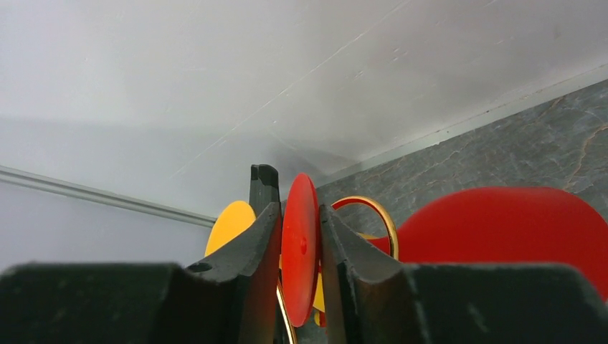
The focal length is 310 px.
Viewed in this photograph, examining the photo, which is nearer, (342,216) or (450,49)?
(450,49)

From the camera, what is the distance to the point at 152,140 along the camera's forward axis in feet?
1.96

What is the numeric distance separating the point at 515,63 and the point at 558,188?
16.2 centimetres

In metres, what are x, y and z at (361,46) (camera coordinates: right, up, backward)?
(0.072, 0.154, -0.376)

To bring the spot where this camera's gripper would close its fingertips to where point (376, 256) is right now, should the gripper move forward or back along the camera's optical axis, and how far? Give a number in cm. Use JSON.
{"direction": "back", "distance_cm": 6.6}

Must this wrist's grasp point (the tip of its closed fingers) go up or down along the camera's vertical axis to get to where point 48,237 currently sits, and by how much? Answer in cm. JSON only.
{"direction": "down", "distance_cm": 14.3}

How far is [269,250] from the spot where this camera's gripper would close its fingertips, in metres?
0.06

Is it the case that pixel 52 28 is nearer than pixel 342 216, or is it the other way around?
pixel 52 28

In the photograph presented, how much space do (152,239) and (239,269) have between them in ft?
3.19

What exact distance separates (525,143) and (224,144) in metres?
0.49

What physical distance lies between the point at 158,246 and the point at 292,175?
513 millimetres

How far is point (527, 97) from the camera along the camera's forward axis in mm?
422

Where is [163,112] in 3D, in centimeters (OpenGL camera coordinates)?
(-23.1, 10.2, -51.5)

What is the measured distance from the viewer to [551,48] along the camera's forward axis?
0.36 m

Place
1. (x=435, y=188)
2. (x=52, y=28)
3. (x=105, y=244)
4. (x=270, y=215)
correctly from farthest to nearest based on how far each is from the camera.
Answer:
(x=105, y=244), (x=435, y=188), (x=52, y=28), (x=270, y=215)

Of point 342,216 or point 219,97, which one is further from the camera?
point 342,216

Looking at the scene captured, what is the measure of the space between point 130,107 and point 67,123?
0.15 meters

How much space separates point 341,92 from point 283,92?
85 mm

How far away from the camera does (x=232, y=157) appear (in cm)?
64.8

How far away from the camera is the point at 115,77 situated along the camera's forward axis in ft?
1.46

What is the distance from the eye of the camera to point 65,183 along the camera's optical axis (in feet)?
2.61

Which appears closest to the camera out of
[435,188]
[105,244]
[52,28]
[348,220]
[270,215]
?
[270,215]

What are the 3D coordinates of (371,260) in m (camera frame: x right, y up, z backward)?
(0.018, -0.022, -0.080)

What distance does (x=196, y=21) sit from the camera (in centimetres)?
35.3

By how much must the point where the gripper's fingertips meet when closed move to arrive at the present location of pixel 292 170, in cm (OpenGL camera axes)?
(-2.0, 2.3, -54.3)

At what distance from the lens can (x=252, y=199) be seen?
524 mm

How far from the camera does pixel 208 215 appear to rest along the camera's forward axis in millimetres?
1023
